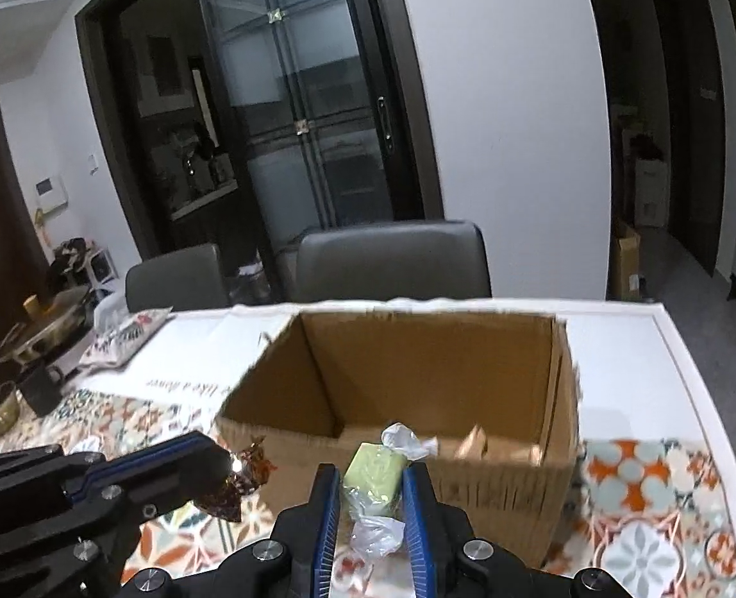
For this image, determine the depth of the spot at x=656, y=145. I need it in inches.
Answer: 99.7 in
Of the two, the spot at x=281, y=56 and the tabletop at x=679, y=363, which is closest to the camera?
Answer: the tabletop at x=679, y=363
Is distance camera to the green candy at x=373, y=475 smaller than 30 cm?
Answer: yes
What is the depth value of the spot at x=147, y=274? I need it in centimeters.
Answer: 97.4 cm
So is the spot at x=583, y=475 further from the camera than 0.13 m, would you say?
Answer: yes
